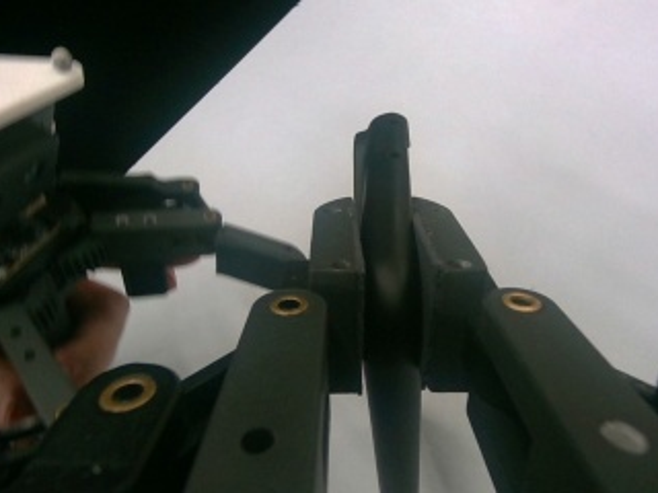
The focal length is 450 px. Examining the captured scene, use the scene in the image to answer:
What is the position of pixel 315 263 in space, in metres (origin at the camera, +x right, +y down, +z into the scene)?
(-0.002, 0.003, 0.084)

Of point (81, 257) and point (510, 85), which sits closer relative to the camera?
point (81, 257)

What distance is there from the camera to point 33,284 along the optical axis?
0.517ft

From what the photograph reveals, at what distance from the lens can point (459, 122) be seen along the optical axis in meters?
0.315

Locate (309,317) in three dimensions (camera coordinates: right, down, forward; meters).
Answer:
(-0.003, 0.011, 0.073)

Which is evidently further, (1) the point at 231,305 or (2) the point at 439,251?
(1) the point at 231,305

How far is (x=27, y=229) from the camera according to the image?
0.163m

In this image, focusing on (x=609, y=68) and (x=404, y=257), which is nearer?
(x=404, y=257)

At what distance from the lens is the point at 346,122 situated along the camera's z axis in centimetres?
37.0

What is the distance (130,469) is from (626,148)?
0.289 metres

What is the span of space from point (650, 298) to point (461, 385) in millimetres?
179

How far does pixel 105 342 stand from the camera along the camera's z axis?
0.639ft

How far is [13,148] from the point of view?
0.501 ft

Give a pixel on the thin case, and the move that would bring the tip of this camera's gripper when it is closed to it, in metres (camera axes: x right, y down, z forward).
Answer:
(385,185), offset (0.000, -0.021, -0.005)

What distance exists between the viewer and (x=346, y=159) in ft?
1.146

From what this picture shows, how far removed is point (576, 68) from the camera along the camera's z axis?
0.291 metres

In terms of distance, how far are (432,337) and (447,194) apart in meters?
0.222

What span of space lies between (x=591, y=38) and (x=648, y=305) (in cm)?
19.5
